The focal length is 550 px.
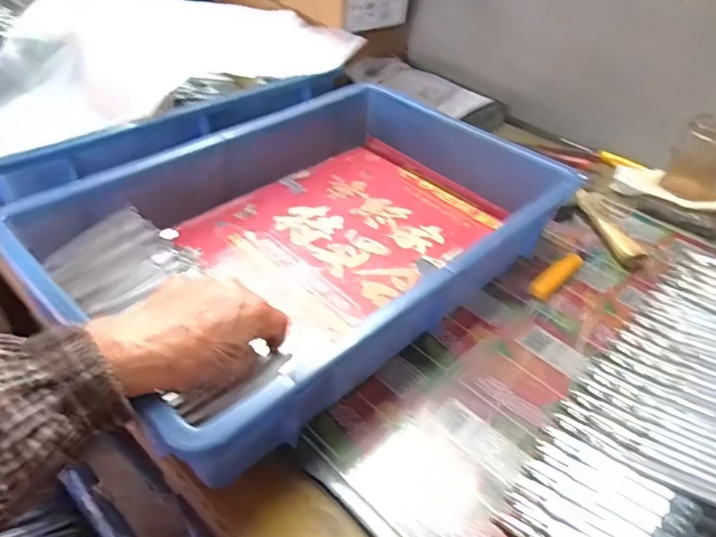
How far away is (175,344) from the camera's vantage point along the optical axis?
0.977ft

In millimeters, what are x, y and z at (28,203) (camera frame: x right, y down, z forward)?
(-258, -51, 442)

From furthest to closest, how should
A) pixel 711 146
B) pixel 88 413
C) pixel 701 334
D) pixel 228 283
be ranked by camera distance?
1. pixel 711 146
2. pixel 701 334
3. pixel 228 283
4. pixel 88 413

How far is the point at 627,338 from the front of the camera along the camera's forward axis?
460 millimetres

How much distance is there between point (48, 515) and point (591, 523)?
1.406ft

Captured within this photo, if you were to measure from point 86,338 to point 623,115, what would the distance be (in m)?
0.717

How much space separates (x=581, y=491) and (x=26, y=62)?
0.760 m

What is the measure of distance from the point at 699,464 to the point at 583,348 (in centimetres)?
12.4

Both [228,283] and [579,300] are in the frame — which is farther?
[579,300]

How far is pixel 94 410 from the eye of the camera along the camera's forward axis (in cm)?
27.1

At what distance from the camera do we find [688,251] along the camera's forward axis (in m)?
0.563

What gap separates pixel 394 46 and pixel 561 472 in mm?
705

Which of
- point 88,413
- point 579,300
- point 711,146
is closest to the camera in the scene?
point 88,413

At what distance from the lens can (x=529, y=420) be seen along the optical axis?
40.0 cm

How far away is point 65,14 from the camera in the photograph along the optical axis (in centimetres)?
70.3

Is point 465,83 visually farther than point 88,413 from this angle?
Yes

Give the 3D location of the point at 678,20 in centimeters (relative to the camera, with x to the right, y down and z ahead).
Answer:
(38.5, -29.8, 65.3)

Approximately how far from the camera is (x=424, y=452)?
38.0 cm

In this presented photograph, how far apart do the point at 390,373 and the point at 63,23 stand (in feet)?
2.003

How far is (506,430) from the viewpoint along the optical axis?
1.297ft

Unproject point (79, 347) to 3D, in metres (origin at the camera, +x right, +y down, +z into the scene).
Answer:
(-0.136, 0.039, 0.275)

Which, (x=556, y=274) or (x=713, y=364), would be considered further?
(x=556, y=274)

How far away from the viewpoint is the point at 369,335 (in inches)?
13.95
